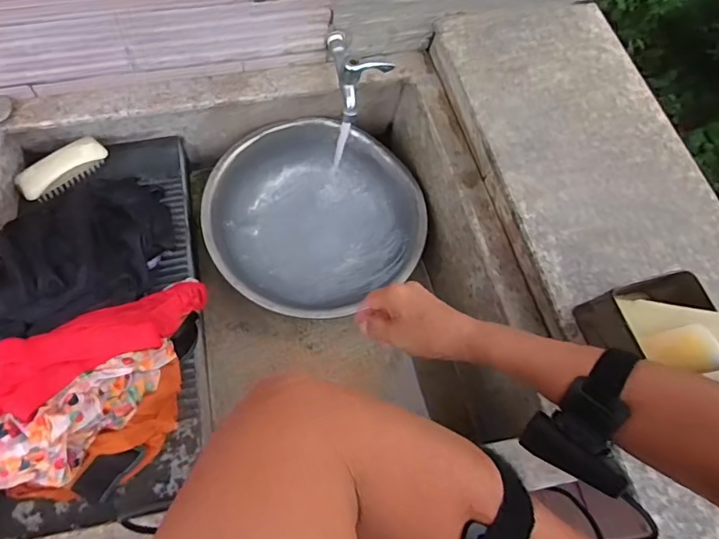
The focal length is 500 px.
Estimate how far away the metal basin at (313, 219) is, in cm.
78.8
